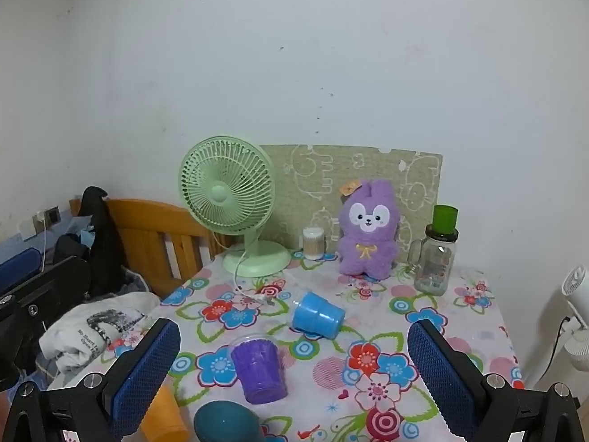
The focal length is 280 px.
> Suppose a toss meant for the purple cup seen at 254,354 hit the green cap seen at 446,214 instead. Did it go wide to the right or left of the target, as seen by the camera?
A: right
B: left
A
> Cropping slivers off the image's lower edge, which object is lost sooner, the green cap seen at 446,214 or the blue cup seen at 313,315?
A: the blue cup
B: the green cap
A
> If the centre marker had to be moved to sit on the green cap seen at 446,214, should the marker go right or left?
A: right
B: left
A
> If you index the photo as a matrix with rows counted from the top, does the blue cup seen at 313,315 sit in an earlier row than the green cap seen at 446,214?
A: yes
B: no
B
